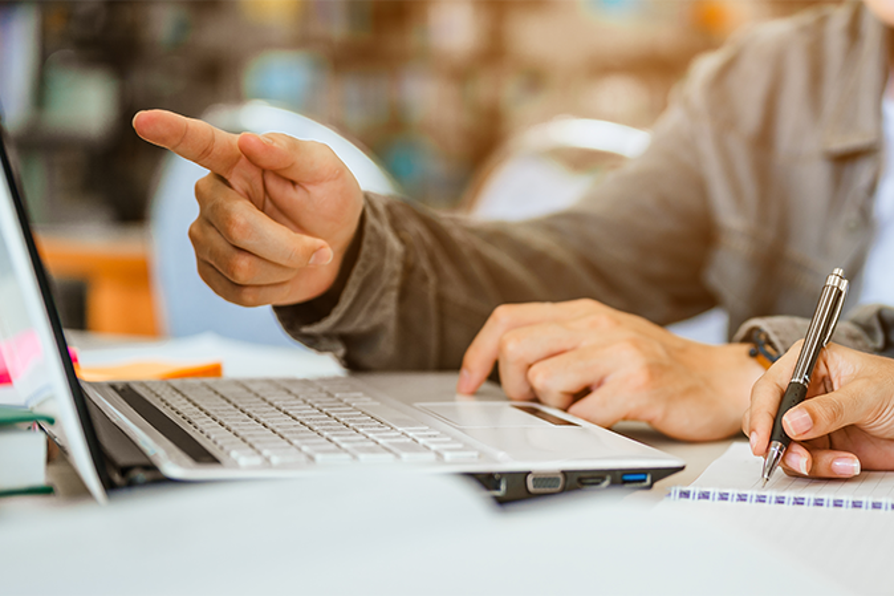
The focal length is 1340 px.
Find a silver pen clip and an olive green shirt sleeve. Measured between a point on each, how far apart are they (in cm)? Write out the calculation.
Silver pen clip: at (840, 305), depth ≈ 80.6 cm
Olive green shirt sleeve: at (519, 264), depth ≈ 122.2 cm
Offset in the image plane ≈ 17.4 cm
Depth offset = 122.2 − 80.6 = 41.6 cm
Total distance = √(offset in the image plane² + depth offset²) = √(17.4² + 41.6²) = 45.1 cm
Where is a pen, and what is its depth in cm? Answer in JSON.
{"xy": [805, 363], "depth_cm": 79.5}
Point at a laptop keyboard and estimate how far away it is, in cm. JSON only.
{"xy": [300, 422], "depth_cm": 79.8}
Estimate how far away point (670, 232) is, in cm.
138.6
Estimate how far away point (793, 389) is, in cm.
78.3
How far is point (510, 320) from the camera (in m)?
0.97
